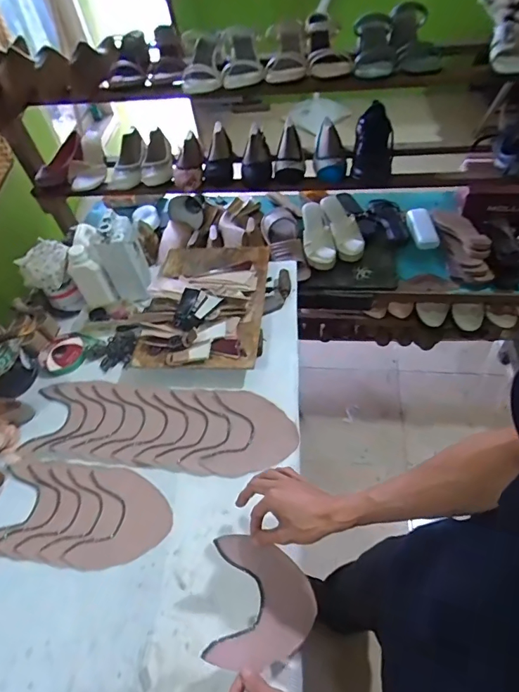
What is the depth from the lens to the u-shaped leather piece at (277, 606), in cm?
60.1
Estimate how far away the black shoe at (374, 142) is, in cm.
106.6
